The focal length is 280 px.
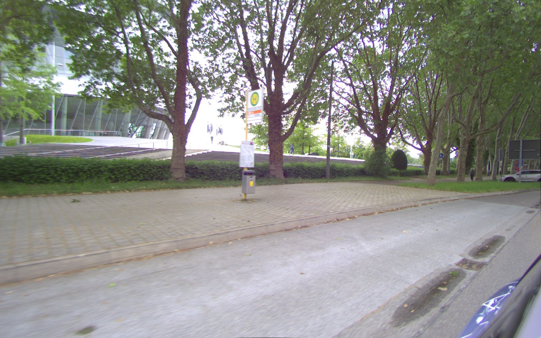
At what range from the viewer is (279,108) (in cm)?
1769

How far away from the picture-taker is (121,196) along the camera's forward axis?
9.09 meters

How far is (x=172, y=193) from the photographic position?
1026cm

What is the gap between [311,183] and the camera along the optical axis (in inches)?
666

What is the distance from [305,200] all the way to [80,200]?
675 centimetres

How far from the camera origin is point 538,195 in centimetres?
1625

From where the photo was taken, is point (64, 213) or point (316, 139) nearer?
point (64, 213)

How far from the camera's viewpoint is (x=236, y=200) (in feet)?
29.5

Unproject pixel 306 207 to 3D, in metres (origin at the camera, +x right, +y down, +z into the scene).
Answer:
(1.12, 1.16, 8.02)

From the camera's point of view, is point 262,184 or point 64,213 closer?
point 64,213

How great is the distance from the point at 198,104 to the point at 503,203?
1500 cm

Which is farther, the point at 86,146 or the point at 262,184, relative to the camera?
the point at 86,146

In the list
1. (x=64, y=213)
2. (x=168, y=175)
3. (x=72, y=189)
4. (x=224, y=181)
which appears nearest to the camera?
(x=64, y=213)

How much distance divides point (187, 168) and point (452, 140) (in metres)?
48.3

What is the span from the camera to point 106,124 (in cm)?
5909

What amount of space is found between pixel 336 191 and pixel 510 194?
1152cm

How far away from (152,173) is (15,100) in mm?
20771

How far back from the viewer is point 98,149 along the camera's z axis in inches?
914

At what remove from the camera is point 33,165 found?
10.6 meters

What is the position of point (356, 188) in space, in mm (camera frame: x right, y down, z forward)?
(4463, 1096, 13873)

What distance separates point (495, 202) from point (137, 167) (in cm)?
1601

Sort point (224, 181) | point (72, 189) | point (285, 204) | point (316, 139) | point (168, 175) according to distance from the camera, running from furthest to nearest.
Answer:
point (316, 139) > point (224, 181) > point (168, 175) > point (72, 189) > point (285, 204)

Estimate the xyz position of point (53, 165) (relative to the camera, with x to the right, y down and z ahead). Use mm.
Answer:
(-8311, -10, 10908)
